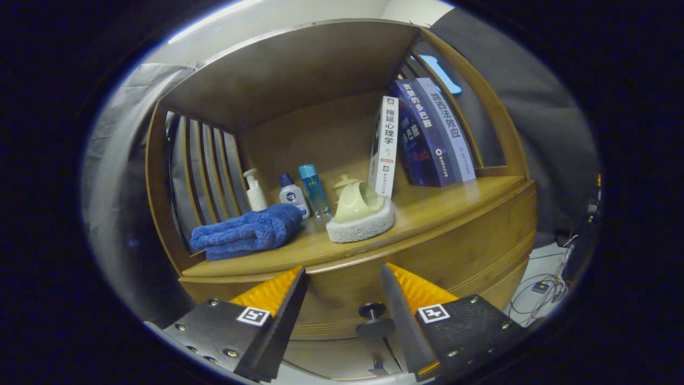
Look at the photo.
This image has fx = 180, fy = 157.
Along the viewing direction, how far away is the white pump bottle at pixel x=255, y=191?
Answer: 0.427 metres.
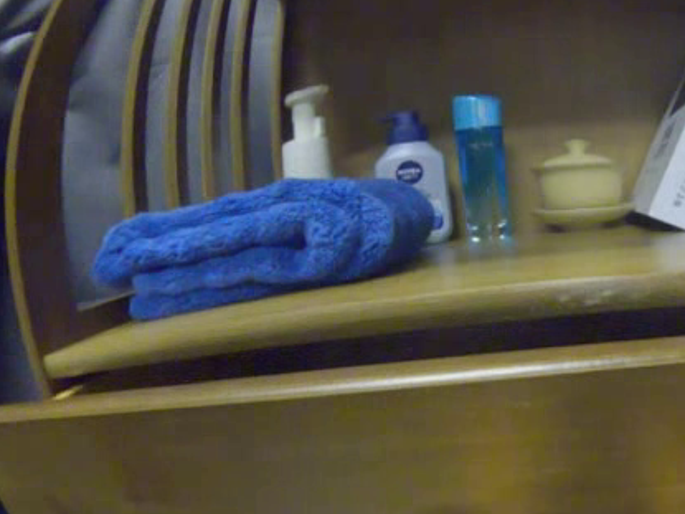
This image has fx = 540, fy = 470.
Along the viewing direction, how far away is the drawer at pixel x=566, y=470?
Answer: 0.110 metres.
